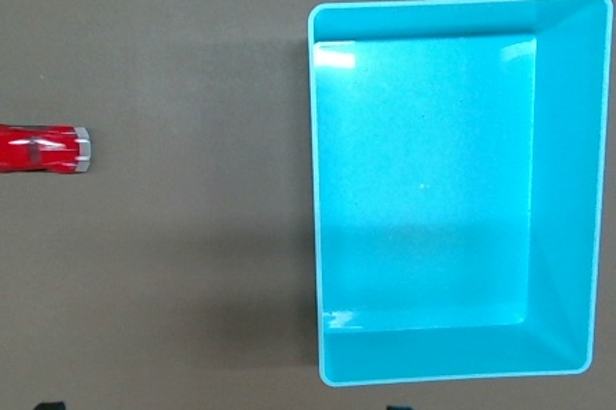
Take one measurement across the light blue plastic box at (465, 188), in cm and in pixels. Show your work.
True size: about 25.4 cm
Opposite edges: (314, 193), (601, 184)
Apparent size = sqrt((601 - 314)^2 + (193 - 184)^2) = 287 px
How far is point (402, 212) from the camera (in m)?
0.551
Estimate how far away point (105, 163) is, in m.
0.541
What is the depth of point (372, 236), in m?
0.555
